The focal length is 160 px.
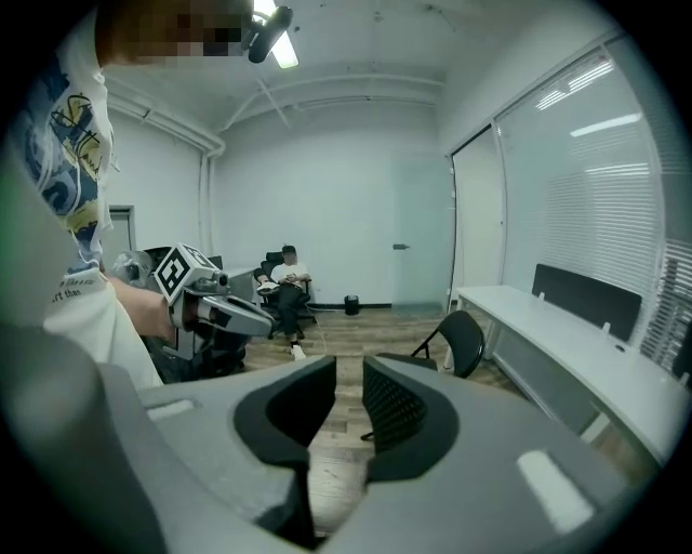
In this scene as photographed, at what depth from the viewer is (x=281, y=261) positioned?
229.6 centimetres

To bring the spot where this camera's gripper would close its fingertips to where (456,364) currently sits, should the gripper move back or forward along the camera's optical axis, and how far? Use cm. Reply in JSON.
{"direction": "forward", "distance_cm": 45.7}

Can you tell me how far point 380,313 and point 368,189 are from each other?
1.840m

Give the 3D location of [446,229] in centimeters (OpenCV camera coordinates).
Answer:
(138.5, -65.9, 203.5)

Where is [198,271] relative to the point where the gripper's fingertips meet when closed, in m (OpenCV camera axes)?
(-0.204, -0.061, 0.078)

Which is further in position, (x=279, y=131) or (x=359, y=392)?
(x=279, y=131)

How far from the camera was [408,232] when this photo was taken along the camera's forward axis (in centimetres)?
212.3

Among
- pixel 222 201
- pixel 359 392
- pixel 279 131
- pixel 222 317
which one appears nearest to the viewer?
pixel 222 317

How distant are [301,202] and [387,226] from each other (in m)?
1.328

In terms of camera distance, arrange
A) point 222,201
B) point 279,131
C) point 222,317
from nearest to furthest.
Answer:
1. point 222,317
2. point 279,131
3. point 222,201

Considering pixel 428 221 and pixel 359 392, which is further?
pixel 428 221

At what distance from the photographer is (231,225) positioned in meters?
2.422

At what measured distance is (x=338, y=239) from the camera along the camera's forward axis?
92.43 inches

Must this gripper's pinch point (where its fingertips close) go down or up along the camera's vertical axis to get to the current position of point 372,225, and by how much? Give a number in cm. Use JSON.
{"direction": "up", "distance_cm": 78.7}

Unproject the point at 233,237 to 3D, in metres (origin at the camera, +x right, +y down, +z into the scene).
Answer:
(-1.990, -0.688, 2.464)

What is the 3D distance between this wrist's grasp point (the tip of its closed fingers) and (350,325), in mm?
2127

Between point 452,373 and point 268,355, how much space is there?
70.55 inches

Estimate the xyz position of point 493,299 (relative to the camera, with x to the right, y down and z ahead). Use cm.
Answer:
(100.0, 15.2, 88.8)

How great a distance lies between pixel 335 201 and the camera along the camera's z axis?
7.316 ft

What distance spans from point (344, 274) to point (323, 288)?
15.75 inches

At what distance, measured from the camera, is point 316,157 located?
210.5 centimetres

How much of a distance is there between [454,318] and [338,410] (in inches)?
38.89

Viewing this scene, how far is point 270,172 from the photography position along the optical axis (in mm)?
2195

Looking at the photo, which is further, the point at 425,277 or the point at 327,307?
the point at 327,307

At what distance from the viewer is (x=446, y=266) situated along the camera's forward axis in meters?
2.142

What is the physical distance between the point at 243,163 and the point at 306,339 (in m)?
2.985

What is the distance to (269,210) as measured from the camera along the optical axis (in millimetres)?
2330
